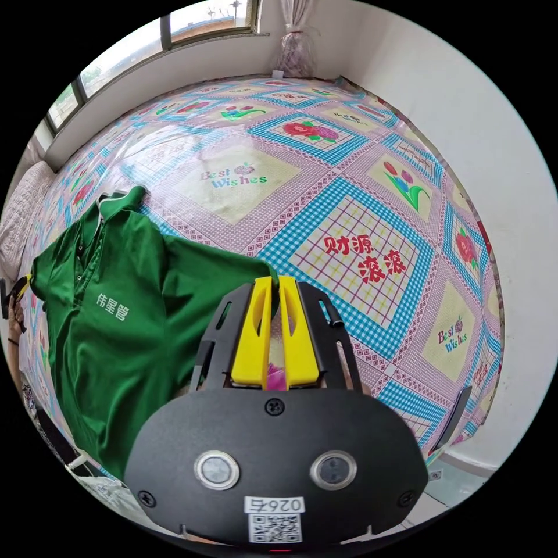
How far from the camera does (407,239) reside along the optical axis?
10.52 inches

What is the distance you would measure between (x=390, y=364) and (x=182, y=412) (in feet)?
0.962

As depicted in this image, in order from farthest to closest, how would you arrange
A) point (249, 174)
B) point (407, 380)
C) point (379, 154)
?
point (379, 154) → point (249, 174) → point (407, 380)

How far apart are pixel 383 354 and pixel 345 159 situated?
426 millimetres

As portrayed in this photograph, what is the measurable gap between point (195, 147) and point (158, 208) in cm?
20.8

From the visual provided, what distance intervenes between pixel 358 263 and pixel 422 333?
190mm

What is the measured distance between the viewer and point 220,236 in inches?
9.68

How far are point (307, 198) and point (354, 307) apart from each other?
20.6 cm

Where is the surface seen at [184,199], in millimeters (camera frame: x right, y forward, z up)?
(-186, 262, 161)

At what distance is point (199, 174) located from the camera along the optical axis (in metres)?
0.278

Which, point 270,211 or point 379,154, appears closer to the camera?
point 270,211

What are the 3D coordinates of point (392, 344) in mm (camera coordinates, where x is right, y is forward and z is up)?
(185, 219, -102)

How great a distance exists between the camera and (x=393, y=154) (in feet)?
1.141

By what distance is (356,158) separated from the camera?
1.038ft

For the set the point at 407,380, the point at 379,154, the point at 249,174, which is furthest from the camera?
the point at 379,154

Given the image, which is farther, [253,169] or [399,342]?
[253,169]

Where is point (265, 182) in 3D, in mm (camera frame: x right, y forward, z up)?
(-28, 277, 189)

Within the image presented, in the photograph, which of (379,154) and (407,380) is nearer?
(407,380)

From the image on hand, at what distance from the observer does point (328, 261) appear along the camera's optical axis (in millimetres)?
245

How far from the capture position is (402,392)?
0.661ft

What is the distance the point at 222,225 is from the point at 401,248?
33.2cm

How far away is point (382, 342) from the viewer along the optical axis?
219mm

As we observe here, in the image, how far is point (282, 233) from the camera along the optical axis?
25.1 centimetres
